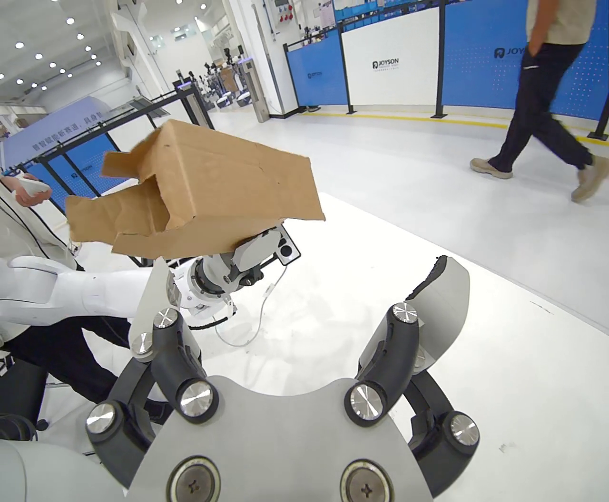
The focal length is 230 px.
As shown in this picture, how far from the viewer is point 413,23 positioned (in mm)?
2080

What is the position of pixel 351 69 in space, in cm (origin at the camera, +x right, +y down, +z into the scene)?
(88.9, -239.4, 291.9)

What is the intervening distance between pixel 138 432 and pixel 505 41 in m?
3.000

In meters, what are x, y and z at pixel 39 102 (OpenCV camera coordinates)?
(-4.639, -2.773, 4.030)

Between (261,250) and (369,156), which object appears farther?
(369,156)

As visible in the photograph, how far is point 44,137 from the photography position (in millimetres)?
3879

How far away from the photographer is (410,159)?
1.974 metres

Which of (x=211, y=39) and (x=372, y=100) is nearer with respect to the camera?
(x=372, y=100)

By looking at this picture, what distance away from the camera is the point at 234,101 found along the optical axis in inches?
193.01

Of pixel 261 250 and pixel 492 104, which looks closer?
pixel 261 250

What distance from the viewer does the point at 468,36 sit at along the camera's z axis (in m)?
1.779

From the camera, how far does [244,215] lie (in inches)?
7.05

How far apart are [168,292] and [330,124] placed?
376.2 centimetres

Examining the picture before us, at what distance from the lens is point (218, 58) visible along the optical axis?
4622mm

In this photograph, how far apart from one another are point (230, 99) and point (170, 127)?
227.22 inches

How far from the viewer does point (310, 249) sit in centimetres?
58.8

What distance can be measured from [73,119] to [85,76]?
1005 mm

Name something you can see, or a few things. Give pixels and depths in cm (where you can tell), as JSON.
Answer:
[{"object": "carton", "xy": [214, 186], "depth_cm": 16.6}, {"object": "person", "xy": [536, 100]}]
